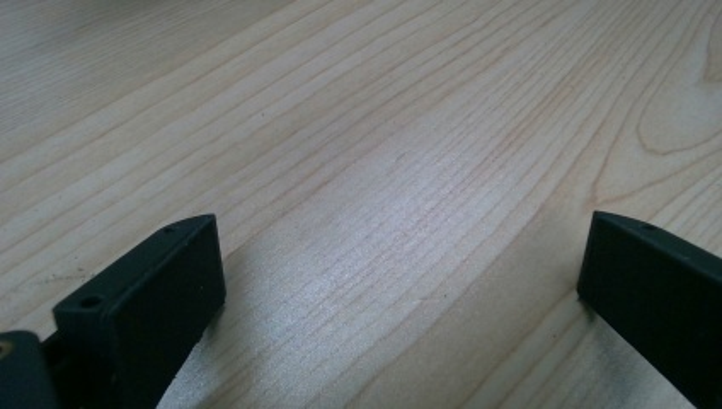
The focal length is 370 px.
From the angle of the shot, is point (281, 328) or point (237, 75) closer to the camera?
point (281, 328)

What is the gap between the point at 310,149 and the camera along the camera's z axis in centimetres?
12.7

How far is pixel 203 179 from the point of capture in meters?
0.119

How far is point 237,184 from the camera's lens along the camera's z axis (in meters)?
0.120

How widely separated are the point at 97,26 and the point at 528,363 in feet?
0.675

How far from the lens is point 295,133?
0.131 metres

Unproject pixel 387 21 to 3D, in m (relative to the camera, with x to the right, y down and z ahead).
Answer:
(0.011, -0.079, 0.159)

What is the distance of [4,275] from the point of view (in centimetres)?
10.4

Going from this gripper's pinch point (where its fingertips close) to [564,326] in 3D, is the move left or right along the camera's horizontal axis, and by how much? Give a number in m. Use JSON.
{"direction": "right", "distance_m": 0.047}

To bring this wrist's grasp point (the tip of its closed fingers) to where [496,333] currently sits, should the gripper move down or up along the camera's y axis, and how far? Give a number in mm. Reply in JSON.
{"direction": "down", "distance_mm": 28}

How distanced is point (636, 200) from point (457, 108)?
0.213 ft

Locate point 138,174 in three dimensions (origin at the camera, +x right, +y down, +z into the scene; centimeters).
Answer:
(-7.4, -1.0, 12.2)

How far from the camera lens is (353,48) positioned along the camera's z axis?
15.1cm

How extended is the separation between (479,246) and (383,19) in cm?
10.7

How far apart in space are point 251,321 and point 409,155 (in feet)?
0.233

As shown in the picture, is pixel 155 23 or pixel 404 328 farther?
pixel 155 23

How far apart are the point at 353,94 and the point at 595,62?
0.098 metres

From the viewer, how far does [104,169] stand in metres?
0.121

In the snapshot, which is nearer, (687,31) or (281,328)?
(281,328)

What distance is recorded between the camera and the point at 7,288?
0.334 feet

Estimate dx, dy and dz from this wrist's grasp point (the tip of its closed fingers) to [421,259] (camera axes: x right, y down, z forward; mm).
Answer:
(9, 9, -2)

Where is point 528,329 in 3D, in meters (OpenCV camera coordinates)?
(0.047, 0.035, 0.103)

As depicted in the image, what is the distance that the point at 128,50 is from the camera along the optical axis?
150 millimetres

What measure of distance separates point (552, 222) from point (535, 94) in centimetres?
5.5

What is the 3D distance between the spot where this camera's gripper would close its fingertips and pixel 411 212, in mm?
9
